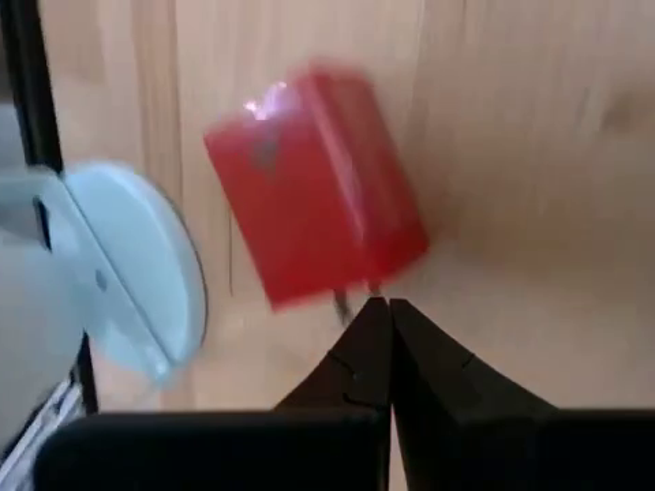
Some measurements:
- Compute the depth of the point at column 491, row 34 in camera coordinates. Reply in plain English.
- Relative to the camera, the point at column 491, row 34 sits at a depth of 10 cm.
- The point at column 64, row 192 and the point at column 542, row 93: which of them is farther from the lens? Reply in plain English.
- Depth comparison of the point at column 64, row 192 and the point at column 542, row 93: the farther is the point at column 64, row 192.
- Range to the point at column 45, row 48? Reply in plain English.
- The range from the camera to the point at column 45, row 48 is 20 cm.
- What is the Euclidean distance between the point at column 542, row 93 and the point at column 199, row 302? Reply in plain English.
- The point at column 199, row 302 lies at a distance from the point at column 542, row 93 of about 14 cm.
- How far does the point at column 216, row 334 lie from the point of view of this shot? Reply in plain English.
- The point at column 216, row 334 is at a depth of 18 cm.
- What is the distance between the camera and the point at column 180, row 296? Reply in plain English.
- The point at column 180, row 296 appears at a camera distance of 18 cm.
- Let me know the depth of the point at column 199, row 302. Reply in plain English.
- From where the picture was taken, the point at column 199, row 302 is about 18 cm away.
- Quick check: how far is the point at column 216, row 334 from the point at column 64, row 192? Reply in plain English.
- As the crow flies, the point at column 216, row 334 to the point at column 64, row 192 is 10 cm.
